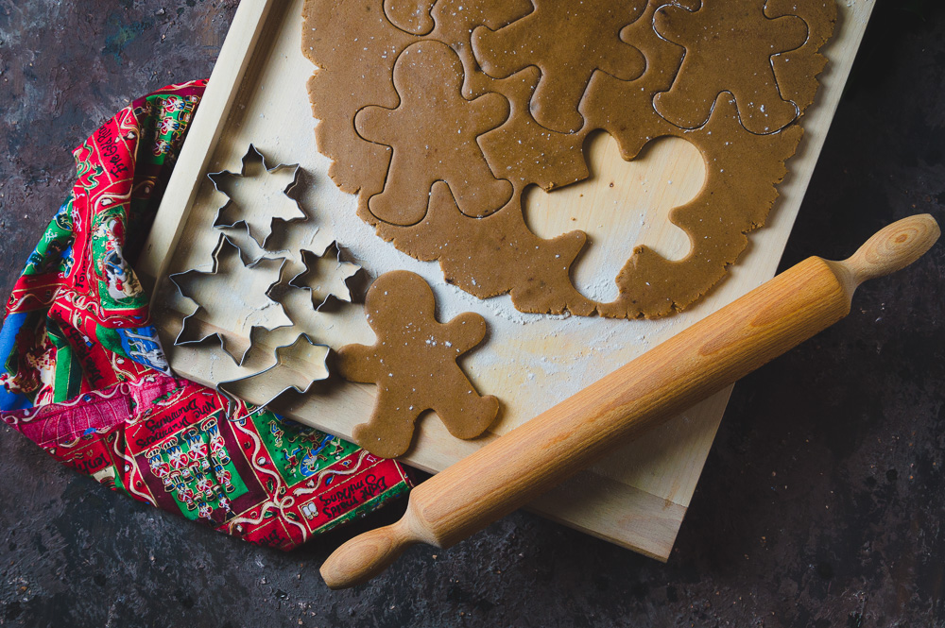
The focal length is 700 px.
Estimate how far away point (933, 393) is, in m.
0.577
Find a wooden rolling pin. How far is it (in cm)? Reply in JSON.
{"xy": [628, 398], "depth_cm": 40.3}
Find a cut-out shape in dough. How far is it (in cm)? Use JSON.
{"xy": [434, 138], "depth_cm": 45.6}
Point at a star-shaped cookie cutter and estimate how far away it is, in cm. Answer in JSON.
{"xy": [214, 270], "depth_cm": 45.3}
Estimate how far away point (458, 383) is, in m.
0.446
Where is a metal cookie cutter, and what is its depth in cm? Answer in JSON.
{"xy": [226, 281], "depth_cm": 45.8}
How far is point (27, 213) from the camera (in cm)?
58.2
